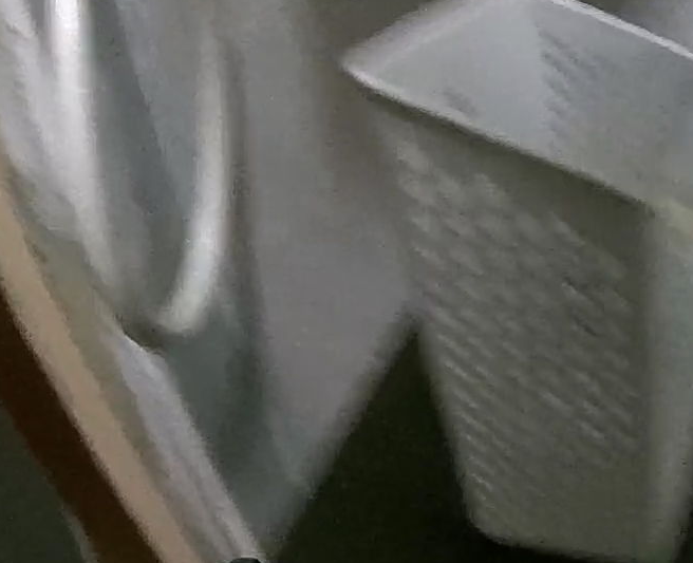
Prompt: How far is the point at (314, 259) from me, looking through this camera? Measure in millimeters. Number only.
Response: 510

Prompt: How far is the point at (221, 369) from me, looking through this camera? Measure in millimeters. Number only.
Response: 635

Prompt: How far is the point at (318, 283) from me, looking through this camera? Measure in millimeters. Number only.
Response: 528

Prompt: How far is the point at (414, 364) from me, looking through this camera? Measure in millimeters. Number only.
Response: 356

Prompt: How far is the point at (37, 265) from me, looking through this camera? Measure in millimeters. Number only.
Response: 503

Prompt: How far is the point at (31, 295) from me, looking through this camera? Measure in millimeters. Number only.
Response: 504

